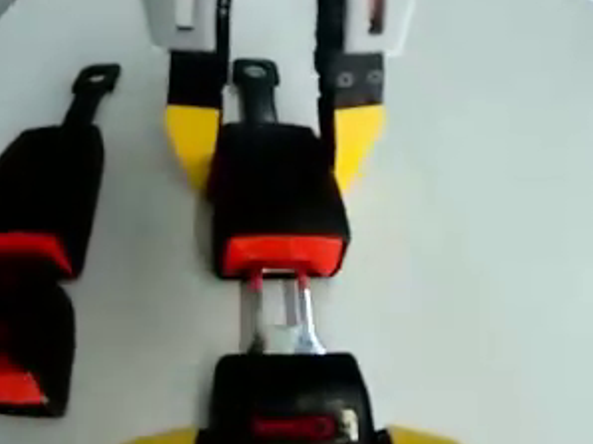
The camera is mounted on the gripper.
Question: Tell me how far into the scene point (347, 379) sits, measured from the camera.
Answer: 11.8 centimeters or so.

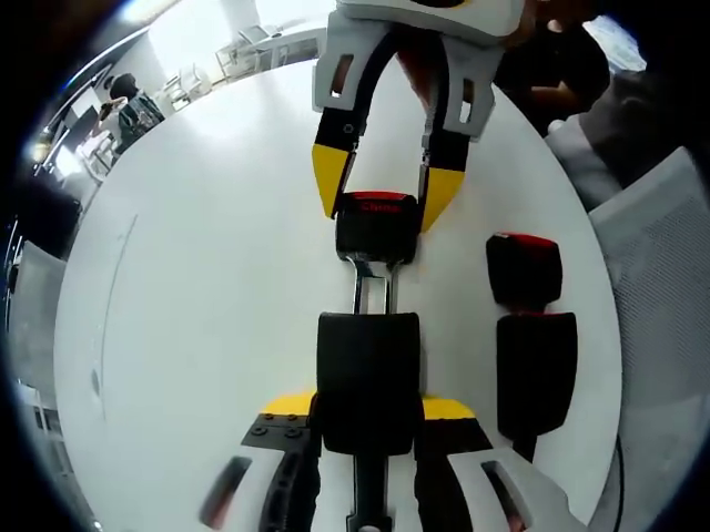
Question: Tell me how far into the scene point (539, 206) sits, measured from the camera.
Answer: 16.6 centimeters or so.

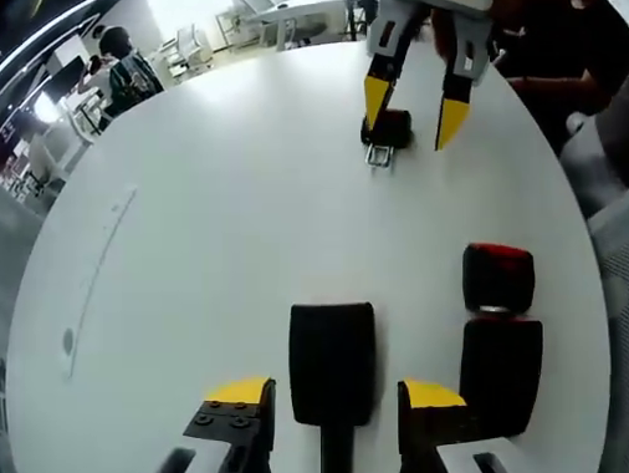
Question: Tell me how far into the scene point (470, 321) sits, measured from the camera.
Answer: 13.3 centimeters or so.

